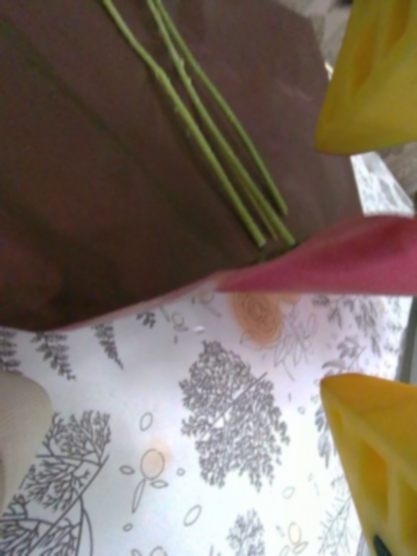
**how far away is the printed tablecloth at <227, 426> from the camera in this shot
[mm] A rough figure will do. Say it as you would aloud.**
One hundred forty-one millimetres

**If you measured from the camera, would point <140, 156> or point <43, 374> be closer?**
Point <43, 374>

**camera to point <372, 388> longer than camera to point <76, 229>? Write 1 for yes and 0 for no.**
0

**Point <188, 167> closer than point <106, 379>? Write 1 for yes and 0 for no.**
0

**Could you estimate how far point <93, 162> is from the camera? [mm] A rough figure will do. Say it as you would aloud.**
One hundred sixty millimetres

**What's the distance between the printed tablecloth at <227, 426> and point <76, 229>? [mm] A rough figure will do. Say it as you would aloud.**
One hundred two millimetres

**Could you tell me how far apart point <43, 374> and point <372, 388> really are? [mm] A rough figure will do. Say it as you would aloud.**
Ninety-five millimetres

